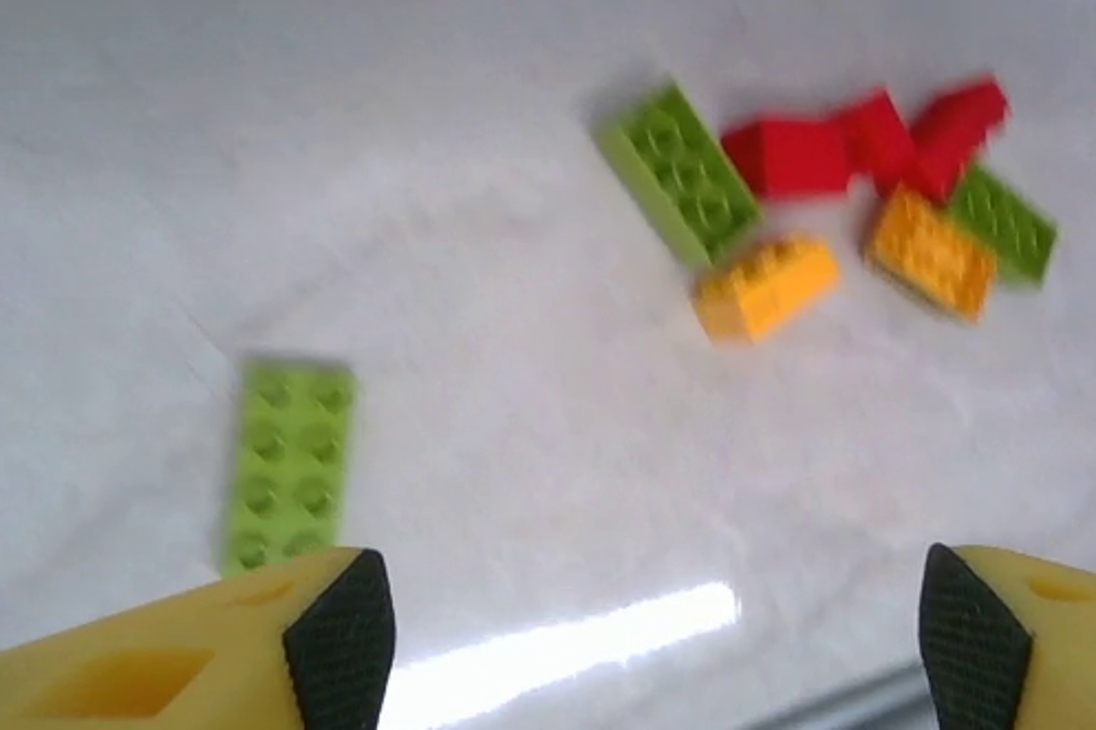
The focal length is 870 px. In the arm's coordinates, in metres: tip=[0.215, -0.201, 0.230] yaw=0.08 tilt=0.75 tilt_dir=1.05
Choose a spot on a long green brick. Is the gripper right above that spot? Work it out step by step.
Long green brick: at (986, 208)
Where the gripper would land: (352, 462)
Error right in the image ≈ 0.264 m
Error up in the image ≈ 0.100 m
Image right, in the arm's axes = (cos(yaw), sin(yaw)) = (cos(0.08), sin(0.08)) = (0.997, 0.080)
Image up, in the arm's axes = (-sin(yaw), cos(yaw)) = (-0.080, 0.997)
Move = error right × image right + error up × image up = 0.264 × (0.997, 0.080) + 0.100 × (-0.080, 0.997) = (0.255, 0.121) m
Goal = tip + move = (0.215, -0.201) + (0.255, 0.121) = (0.470, -0.080) m
Distance to move = √(0.255² + 0.121²) = 0.282 m
Lined up (within 0.02 m)? 0.282 ≥ 0.02, so no
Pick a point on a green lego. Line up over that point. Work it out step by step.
Green lego: at (664, 153)
Where the gripper would land: (352, 462)
Error right in the image ≈ 0.104 m
Error up in the image ≈ 0.107 m
Image right, in the arm's axes = (cos(yaw), sin(yaw)) = (cos(0.08), sin(0.08)) = (0.997, 0.080)
Image up, in the arm's axes = (-sin(yaw), cos(yaw)) = (-0.080, 0.997)
Move = error right × image right + error up × image up = 0.104 × (0.997, 0.080) + 0.107 × (-0.080, 0.997) = (0.095, 0.115) m
Goal = tip + move = (0.215, -0.201) + (0.095, 0.115) = (0.310, -0.086) m
Distance to move = √(0.095² + 0.115²) = 0.149 m
Lined up already (within 0.02 m)? 0.149 ≥ 0.02, so no
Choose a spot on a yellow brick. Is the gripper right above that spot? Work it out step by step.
Yellow brick: at (918, 245)
Where the gripper would land: (352, 462)
Error right in the image ≈ 0.225 m
Error up in the image ≈ 0.081 m
Image right, in the arm's axes = (cos(yaw), sin(yaw)) = (cos(0.08), sin(0.08)) = (0.997, 0.080)
Image up, in the arm's axes = (-sin(yaw), cos(yaw)) = (-0.080, 0.997)
Move = error right × image right + error up × image up = 0.225 × (0.997, 0.080) + 0.081 × (-0.080, 0.997) = (0.218, 0.099) m
Goal = tip + move = (0.215, -0.201) + (0.218, 0.099) = (0.433, -0.102) m
Distance to move = √(0.218² + 0.099²) = 0.239 m
Lined up (within 0.02 m)? 0.239 ≥ 0.02, so no
